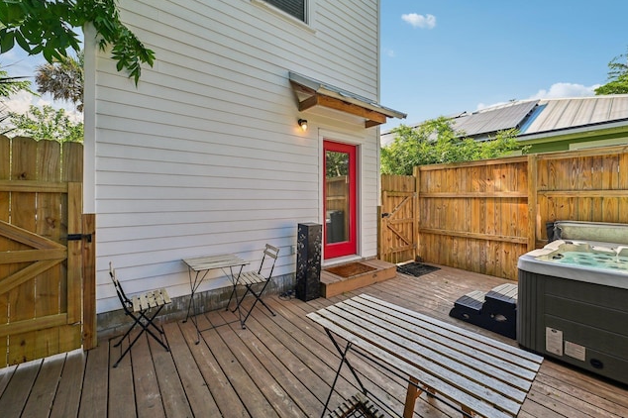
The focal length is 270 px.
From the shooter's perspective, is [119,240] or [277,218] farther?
[277,218]

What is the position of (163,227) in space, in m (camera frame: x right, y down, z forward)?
(-1.75, 0.21, 3.12)

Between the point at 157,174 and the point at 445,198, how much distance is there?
5.29 meters

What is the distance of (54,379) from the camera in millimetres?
2157

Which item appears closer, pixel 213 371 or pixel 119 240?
pixel 213 371

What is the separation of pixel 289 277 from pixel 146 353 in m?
2.12

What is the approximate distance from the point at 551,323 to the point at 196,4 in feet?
17.0

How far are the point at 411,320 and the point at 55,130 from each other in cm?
1009

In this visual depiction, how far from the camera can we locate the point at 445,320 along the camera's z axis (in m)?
3.22

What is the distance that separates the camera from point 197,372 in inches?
88.2

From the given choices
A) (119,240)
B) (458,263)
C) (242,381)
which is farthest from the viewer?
(458,263)

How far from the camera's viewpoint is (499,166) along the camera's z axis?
16.0ft

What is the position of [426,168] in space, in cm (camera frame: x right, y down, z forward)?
(250, -90, 595)

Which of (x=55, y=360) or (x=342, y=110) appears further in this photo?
(x=342, y=110)

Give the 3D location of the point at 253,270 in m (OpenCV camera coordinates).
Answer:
(-0.87, 0.88, 3.82)

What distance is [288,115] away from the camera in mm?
4179

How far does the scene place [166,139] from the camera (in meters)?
3.13

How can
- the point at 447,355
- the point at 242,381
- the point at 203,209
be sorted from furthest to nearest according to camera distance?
the point at 203,209, the point at 242,381, the point at 447,355

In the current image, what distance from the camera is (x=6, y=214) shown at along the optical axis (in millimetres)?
2285

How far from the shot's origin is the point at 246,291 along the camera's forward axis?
3.71m

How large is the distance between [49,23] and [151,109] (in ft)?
3.28

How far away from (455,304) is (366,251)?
82.9 inches

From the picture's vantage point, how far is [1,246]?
7.41 feet
